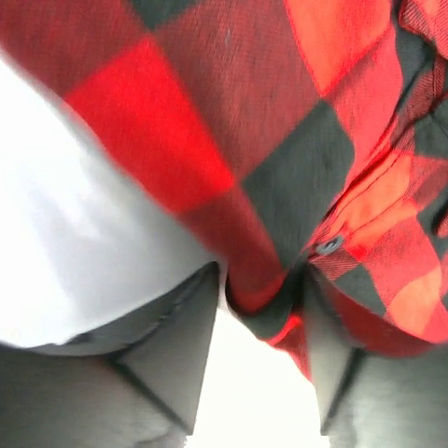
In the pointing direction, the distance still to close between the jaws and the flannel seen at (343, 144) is 0.022 m.
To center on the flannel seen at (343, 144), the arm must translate right.
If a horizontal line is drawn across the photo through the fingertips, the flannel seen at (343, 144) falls above it.
